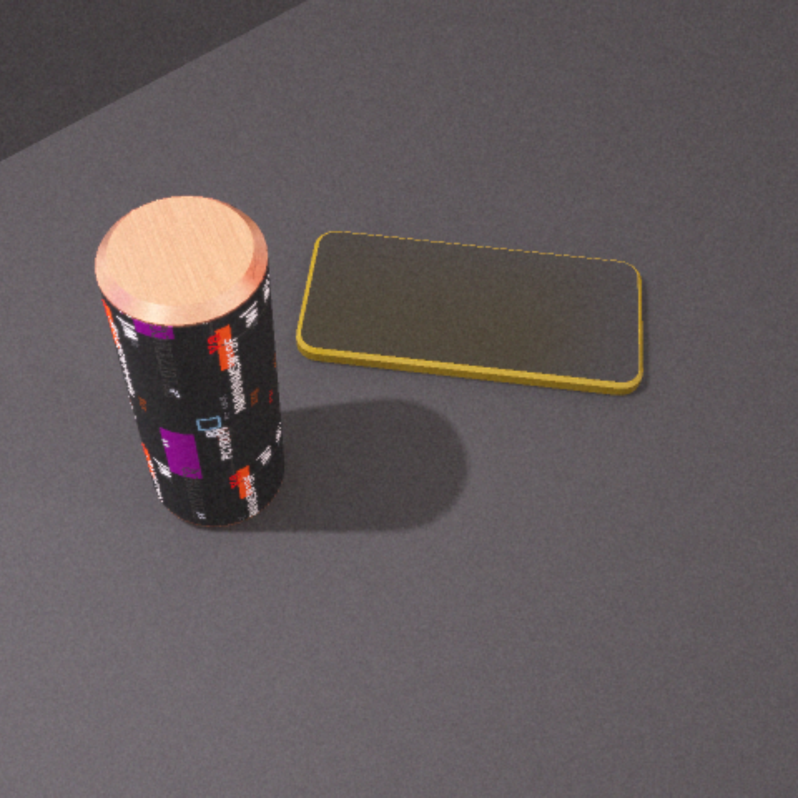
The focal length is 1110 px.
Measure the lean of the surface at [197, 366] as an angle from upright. 0 degrees
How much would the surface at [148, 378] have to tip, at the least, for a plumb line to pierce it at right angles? 90 degrees
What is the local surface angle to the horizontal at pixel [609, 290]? 0 degrees
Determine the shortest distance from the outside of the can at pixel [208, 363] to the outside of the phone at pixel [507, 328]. 1.6 inches
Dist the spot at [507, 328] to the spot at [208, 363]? 7.1 inches
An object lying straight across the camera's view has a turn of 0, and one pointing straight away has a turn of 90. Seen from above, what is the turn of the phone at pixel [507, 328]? 6 degrees
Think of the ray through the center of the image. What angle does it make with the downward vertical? 35 degrees
